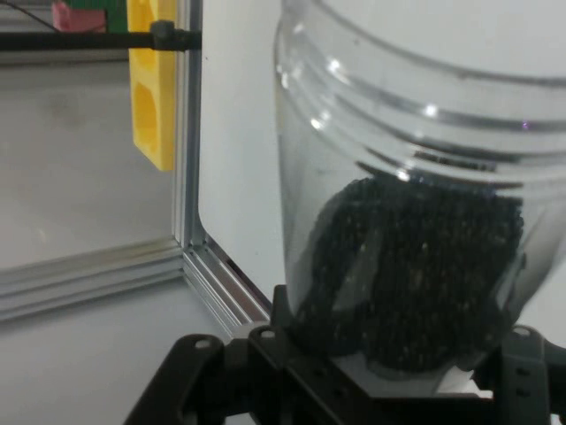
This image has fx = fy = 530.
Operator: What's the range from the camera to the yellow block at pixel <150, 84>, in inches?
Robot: 35.5 in.
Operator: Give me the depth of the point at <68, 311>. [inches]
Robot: 34.5 in.
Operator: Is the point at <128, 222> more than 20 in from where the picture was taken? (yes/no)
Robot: Yes.
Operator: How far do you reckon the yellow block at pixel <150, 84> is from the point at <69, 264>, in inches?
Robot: 13.0 in.
